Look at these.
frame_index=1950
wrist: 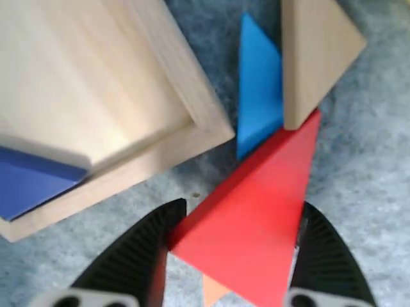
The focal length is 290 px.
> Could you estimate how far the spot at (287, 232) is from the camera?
11.1 cm
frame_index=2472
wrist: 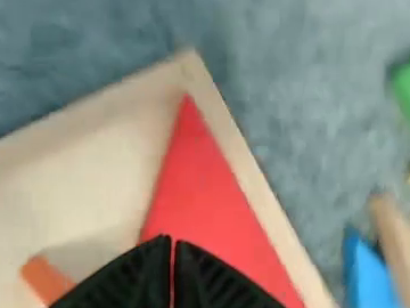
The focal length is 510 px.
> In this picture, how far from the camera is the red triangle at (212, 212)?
17.2 cm
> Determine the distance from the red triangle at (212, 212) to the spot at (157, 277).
6.2 cm
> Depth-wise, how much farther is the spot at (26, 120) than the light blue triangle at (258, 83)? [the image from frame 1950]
2.1 cm
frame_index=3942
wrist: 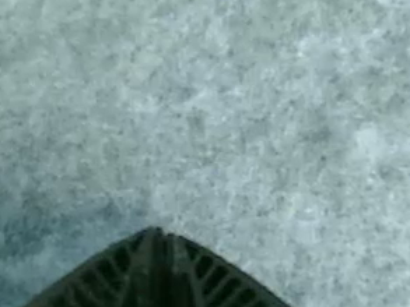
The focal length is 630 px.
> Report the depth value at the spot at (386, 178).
13.7 cm
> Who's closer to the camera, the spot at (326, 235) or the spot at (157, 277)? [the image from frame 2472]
The spot at (157, 277)
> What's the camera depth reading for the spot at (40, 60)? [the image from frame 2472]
17.2 cm
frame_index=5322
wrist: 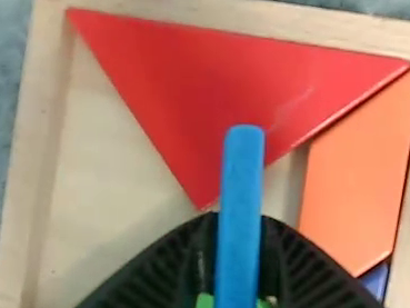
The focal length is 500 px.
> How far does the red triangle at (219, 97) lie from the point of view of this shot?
13.5 cm
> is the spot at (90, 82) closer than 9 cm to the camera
Nope
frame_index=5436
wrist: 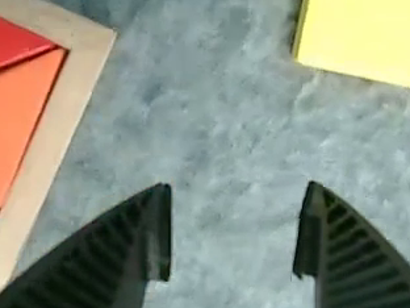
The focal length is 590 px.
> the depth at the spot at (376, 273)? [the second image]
18.5 cm
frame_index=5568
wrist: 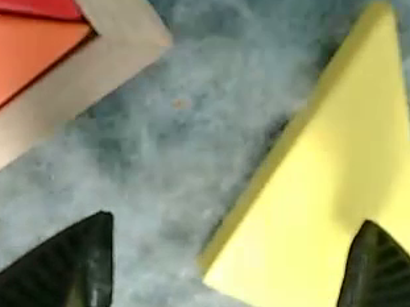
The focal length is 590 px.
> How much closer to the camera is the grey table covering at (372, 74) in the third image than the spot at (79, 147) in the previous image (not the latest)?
4.5 cm
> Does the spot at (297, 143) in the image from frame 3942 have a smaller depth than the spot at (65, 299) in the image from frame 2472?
Nope
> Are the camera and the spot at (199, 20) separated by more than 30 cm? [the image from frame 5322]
Nope
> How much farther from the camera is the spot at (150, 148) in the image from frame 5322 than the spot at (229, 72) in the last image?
2.4 cm
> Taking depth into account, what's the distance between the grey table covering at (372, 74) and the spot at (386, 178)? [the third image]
2.3 cm
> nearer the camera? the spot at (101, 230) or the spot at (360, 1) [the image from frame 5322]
The spot at (360, 1)
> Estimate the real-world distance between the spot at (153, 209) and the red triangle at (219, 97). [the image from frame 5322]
4.0 cm
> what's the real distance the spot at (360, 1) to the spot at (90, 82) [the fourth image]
8.1 cm
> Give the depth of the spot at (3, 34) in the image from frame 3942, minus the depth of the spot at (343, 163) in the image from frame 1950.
2.9 cm
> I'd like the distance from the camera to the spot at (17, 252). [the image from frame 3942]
13.8 cm
